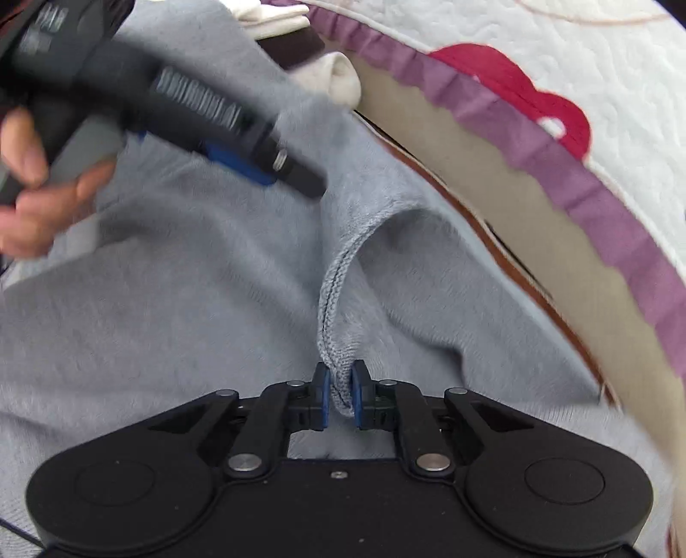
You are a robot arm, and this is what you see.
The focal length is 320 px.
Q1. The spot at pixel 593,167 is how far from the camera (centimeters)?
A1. 17.9 cm

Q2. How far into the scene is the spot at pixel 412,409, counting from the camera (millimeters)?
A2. 79 mm

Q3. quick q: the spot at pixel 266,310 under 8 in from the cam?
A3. Yes

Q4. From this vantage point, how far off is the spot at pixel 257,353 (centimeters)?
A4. 16.0 cm

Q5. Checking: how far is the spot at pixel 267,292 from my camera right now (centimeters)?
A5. 17.0 cm

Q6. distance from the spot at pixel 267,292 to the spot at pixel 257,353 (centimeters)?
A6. 3.3 cm

